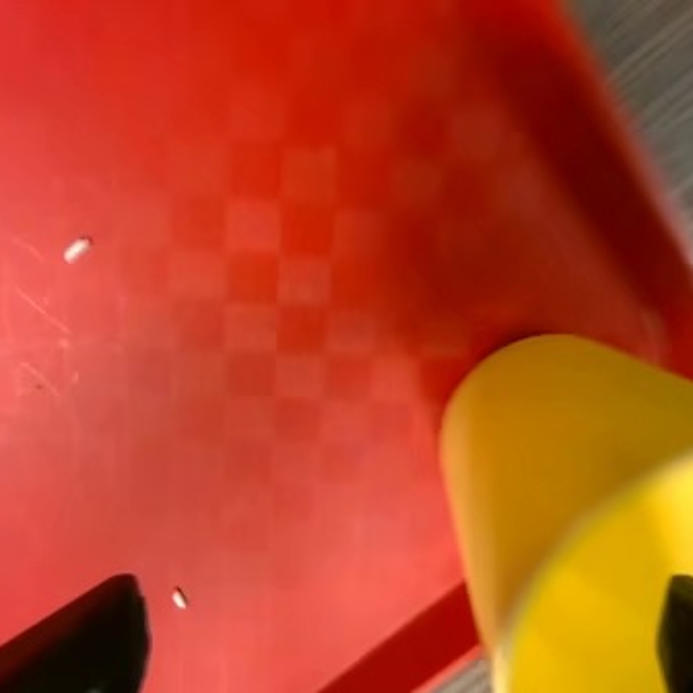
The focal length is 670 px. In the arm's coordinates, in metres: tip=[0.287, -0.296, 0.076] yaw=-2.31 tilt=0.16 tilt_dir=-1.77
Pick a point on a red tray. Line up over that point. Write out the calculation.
Red tray: at (347, 176)
Where the gripper would land: (360, 383)
Error right in the picture ≈ -0.003 m
Error up in the picture ≈ 0.052 m
Picture right, in the arm's axes = (cos(yaw), sin(yaw)) = (cos(-2.31), sin(-2.31)) = (-0.674, -0.739)
Picture up, in the arm's axes = (-sin(yaw), cos(yaw)) = (0.739, -0.674)
Move = error right · picture right + error up · picture up = -0.003 · (-0.674, -0.739) + 0.052 · (0.739, -0.674) = (0.040, -0.033) m
New position = tip + move = (0.287, -0.296) + (0.040, -0.033) = (0.327, -0.329) m
Length of the move = √(0.040² + (-0.033)²) = 0.052 m
Lined up before the move (within 0.02 m)? 0.052 ≥ 0.02, so no
